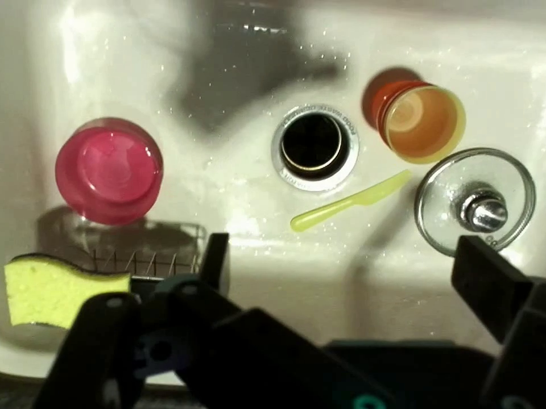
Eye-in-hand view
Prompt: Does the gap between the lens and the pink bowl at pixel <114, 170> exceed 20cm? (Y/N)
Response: Y

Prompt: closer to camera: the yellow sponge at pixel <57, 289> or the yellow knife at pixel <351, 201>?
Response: yellow sponge

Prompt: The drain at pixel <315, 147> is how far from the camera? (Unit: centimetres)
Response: 55.0

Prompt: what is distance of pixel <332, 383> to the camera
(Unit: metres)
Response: 0.073

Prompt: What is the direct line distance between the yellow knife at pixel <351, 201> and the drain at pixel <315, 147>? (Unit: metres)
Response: 0.088

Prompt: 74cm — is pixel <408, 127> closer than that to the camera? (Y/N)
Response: Y

